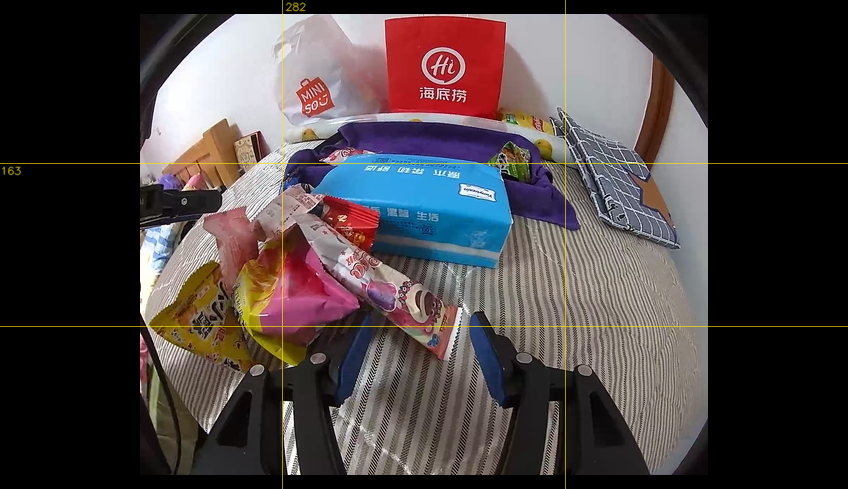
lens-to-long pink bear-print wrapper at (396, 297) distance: 12 cm
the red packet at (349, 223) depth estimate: 13 cm
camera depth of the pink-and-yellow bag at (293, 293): 10 cm
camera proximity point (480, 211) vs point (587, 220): Point (480, 211)
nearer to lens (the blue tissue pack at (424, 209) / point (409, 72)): The blue tissue pack at (424, 209)
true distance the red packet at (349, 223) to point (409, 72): 39 cm
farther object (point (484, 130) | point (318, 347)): Point (484, 130)
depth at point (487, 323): 10 cm
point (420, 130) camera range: 35 cm
